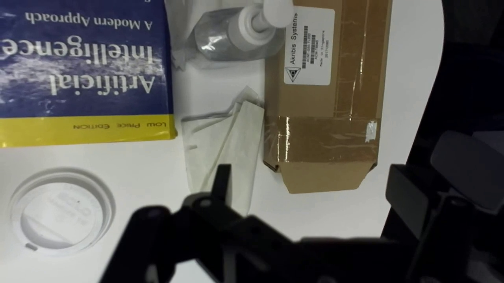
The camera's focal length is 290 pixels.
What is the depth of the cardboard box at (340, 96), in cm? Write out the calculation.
Physical span ≈ 13.2 cm
Opposite edges: (265, 89), (382, 100)
Span in the image = √((382 − 265)² + (100 − 89)²) = 118 px
Distance = focal length × physical span ÷ span in the image = 290 × 13.2 ÷ 118 = 32.4 cm
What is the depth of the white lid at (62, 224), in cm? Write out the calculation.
Physical span ≈ 8.2 cm
Opposite edges: (62, 171), (62, 255)
Span in the image = 255 − 171 = 84 px
Distance = focal length × physical span ÷ span in the image = 290 × 8.2 ÷ 84 = 28.3 cm
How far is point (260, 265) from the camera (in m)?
0.08
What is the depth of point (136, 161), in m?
0.31
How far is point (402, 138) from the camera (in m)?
0.43
